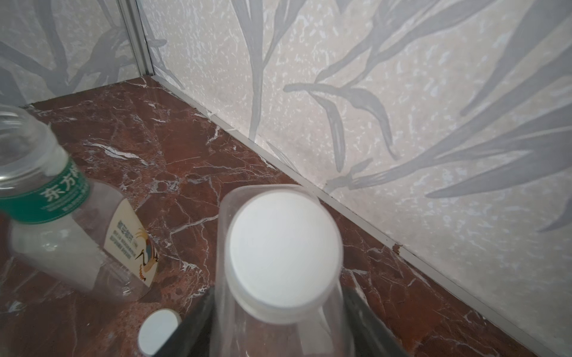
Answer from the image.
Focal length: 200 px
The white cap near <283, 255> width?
That'd be about 3.9 cm.

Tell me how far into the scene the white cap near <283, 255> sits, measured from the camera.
Somewhere near 6.5 cm.

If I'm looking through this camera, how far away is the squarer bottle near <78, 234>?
The camera is 14.2 cm from the squarer bottle near <78, 234>.

